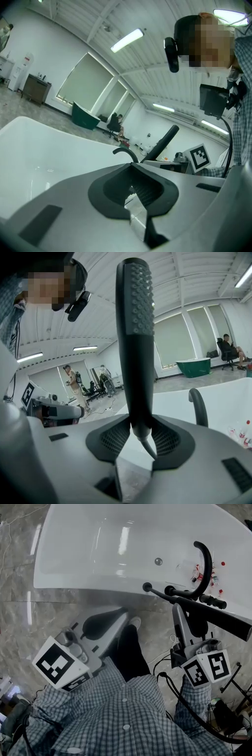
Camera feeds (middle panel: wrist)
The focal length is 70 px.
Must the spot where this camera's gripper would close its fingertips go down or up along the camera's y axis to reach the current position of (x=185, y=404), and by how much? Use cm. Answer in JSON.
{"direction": "down", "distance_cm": 23.3}

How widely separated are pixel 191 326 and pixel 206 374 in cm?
206.9

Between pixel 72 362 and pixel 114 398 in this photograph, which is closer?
pixel 114 398

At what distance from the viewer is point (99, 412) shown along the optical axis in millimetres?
2353

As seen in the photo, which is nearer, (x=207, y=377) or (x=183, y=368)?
(x=207, y=377)

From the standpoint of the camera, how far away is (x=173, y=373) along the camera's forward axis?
291.5 cm

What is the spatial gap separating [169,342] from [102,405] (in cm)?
396.9

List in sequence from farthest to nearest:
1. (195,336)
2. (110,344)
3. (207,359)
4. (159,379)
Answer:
1. (110,344)
2. (159,379)
3. (195,336)
4. (207,359)

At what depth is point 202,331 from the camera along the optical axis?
5.479 ft

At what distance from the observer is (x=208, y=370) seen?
156.8cm

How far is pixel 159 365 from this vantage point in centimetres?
327.8

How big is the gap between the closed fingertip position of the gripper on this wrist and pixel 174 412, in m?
0.760

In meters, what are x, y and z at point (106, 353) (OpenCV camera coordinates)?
(-1.353, -1.678, 4.963)

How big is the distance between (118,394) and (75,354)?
12.221 feet

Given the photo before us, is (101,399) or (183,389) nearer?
(183,389)

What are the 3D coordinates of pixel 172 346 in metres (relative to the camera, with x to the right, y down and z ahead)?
(2.015, -1.412, 2.725)

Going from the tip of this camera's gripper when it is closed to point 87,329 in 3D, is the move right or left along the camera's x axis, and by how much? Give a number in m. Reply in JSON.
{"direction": "left", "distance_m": 1.591}

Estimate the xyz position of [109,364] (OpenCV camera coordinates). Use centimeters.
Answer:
(-118.4, -96.1, 513.1)

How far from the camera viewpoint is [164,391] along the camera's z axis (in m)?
2.062

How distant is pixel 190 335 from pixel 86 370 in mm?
6029

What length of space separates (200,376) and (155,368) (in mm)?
1995

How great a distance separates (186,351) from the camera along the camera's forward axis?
7.900 ft

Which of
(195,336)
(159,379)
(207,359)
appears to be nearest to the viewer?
(207,359)

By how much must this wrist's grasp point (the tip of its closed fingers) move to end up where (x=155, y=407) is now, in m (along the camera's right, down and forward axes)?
(0.325, 0.295, 0.679)

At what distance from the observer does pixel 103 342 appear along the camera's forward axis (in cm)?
376.6

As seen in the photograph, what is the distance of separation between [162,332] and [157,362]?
141.6 cm

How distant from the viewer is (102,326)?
2696mm
